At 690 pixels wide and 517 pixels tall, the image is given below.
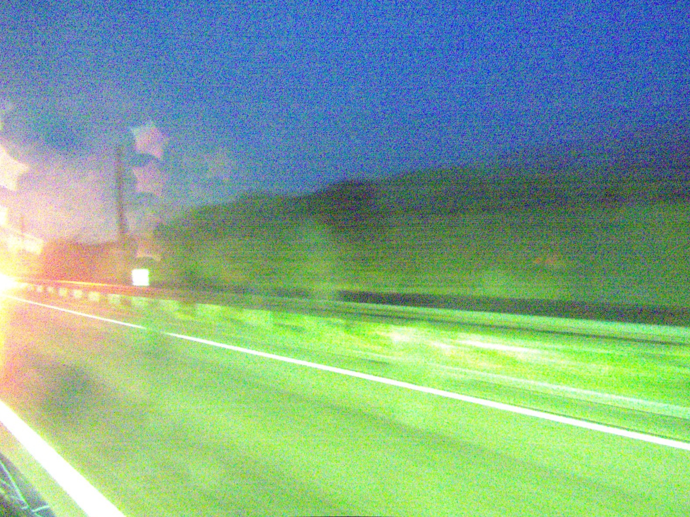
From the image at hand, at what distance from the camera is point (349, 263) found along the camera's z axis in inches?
341

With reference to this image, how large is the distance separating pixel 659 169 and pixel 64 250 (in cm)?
2378

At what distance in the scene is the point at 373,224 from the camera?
808 cm

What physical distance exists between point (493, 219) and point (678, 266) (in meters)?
2.36

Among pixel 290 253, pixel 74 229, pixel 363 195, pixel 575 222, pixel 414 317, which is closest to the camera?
pixel 575 222

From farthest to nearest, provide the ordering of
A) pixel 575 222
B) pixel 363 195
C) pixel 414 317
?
pixel 363 195 > pixel 414 317 > pixel 575 222

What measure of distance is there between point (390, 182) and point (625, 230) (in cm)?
376

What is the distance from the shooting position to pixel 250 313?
34.6 ft

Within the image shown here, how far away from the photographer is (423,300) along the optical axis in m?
7.52

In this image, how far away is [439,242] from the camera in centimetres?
730

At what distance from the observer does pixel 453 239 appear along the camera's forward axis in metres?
7.13

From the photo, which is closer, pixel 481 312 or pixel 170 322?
pixel 481 312

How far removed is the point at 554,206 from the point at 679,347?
238 centimetres

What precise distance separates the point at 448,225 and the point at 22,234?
7570 cm

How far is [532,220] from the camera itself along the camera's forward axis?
20.7 ft

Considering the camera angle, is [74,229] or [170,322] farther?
[74,229]

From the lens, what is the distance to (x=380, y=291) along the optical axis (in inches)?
321

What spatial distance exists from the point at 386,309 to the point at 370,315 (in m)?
0.41

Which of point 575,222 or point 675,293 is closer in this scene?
point 675,293

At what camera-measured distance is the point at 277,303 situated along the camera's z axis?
28.6 feet

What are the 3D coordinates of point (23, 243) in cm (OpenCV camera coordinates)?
(-4788, -214, 6428)

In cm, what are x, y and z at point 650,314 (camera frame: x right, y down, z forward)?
(384, 68, 538)

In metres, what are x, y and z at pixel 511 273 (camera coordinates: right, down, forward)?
(2.53, 0.22, 6.50)
